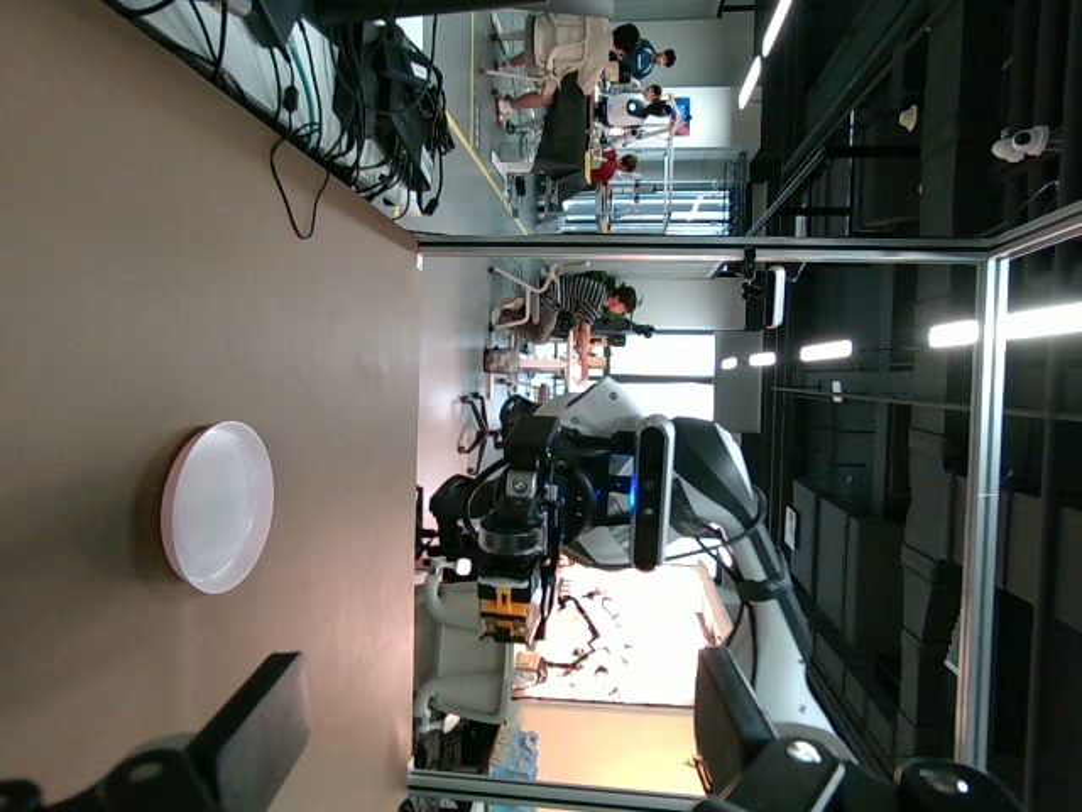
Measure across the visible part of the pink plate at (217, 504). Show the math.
Actual size ≈ 18.7 cm
Edge pixels: (218, 423), (218, 594)
Apparent size = 594 - 423 = 171 px
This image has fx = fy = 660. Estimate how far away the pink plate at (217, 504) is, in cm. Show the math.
Depth = focal length × actual size / apparent size = 660 × 18.7 / 171 = 72.2 cm
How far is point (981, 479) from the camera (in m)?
1.307
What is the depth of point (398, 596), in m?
1.386
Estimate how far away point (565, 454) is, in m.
0.547
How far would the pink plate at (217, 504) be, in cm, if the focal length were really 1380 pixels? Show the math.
Depth = focal length × actual size / apparent size = 1380 × 18.7 / 171 = 150.9 cm
